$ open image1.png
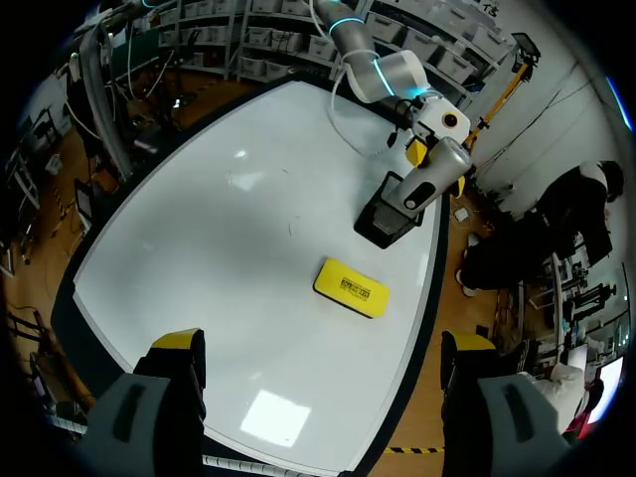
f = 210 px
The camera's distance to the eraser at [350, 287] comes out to 29.3 cm.
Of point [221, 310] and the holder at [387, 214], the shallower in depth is point [221, 310].
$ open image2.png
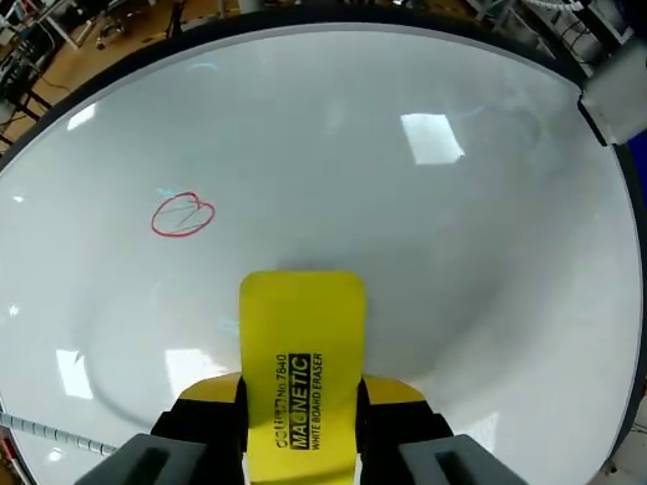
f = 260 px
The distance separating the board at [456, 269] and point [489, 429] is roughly 11.0 cm.
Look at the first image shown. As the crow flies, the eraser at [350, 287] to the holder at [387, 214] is 12.0 cm.
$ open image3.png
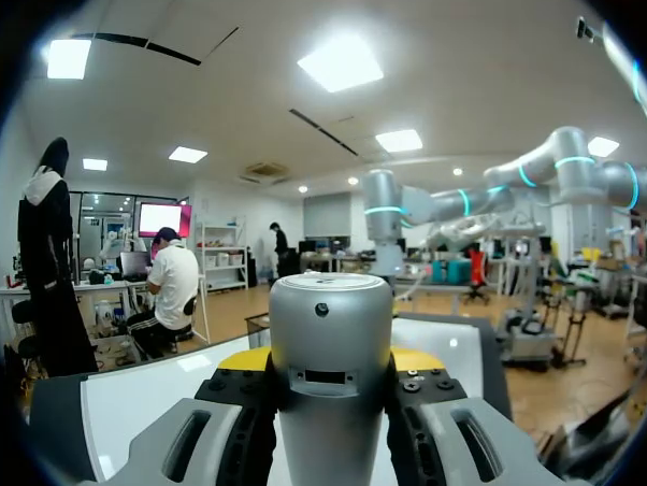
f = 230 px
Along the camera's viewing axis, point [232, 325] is 267.8 cm out.
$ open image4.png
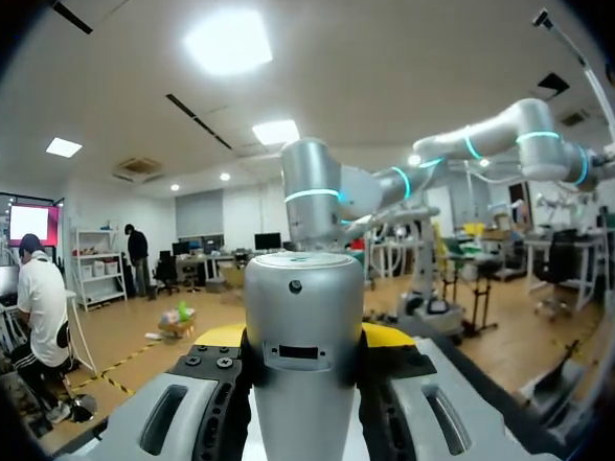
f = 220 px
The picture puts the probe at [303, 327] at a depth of 7.1 cm.
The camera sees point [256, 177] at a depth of 484.3 cm.
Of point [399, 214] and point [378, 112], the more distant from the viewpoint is point [378, 112].
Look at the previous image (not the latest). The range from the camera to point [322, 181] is 515.8 cm.
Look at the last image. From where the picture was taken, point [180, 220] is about 513.2 cm away.
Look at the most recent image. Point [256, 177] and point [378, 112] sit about 310.5 cm from each other.
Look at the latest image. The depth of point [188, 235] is 509.7 cm.
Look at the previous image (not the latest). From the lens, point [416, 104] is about 213.8 cm away.
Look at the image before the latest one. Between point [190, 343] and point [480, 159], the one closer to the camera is point [190, 343].
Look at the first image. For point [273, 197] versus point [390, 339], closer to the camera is point [390, 339].
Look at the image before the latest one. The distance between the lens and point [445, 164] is 357.2 cm.
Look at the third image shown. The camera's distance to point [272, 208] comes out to 598.1 cm.
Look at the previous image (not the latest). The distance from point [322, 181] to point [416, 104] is 321.0 cm.
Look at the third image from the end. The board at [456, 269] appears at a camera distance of 12.8 cm.
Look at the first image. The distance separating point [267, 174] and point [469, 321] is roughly 174.3 cm.
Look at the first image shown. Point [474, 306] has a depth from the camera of 136.2 cm.
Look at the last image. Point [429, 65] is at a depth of 149.9 cm.
